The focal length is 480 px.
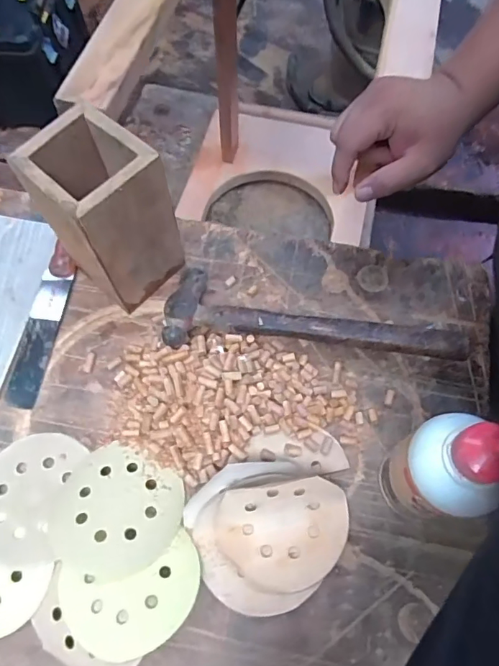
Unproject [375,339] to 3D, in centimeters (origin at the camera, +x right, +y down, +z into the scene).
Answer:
(12.3, 0.7, 46.6)

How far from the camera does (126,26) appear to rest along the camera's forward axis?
1.764ft

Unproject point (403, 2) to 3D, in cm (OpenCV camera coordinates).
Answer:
(17.8, -38.3, 55.2)

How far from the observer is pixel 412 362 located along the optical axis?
1.652 ft

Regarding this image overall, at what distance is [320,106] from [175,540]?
156.6cm

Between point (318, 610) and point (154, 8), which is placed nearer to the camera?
point (318, 610)

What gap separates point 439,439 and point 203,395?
0.731 feet

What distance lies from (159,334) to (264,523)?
222mm

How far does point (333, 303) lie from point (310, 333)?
0.073 metres

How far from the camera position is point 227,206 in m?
1.016

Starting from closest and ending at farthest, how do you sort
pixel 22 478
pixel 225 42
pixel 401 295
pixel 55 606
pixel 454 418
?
1. pixel 454 418
2. pixel 55 606
3. pixel 22 478
4. pixel 401 295
5. pixel 225 42

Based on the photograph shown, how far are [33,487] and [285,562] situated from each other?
0.807 ft

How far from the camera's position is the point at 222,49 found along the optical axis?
2.670ft

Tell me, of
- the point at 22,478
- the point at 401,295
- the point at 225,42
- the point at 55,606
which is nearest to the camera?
the point at 55,606

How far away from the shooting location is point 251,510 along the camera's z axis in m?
0.434

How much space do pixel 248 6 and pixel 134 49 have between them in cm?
170.6

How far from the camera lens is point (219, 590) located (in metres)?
0.422

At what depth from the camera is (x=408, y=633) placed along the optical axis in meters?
0.410

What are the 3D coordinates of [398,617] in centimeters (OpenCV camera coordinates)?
(13.0, 24.7, 41.4)

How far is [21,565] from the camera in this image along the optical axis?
419 millimetres

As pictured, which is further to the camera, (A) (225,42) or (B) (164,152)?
(B) (164,152)

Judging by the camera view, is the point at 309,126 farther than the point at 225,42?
Yes

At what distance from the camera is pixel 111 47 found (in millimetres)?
520
